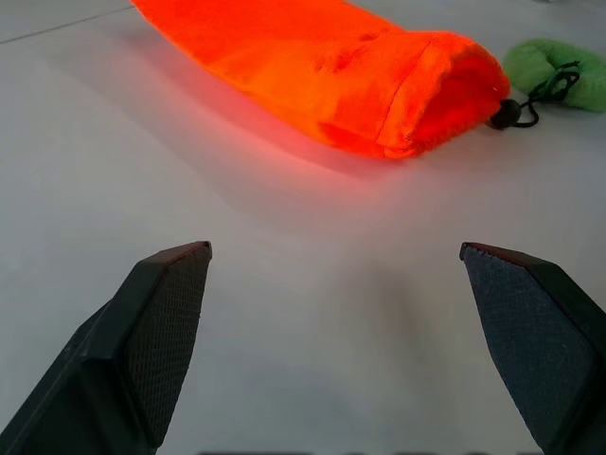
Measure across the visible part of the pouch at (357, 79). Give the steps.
Real size ≈ 19.7 cm
Edge pixels: (142, 14), (487, 118)
Size in pixels = sqrt((487 - 142)^2 + (118 - 14)^2) = 360 px
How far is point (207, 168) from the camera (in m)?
0.183
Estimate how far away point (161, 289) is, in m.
0.070
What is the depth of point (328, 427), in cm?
10.9
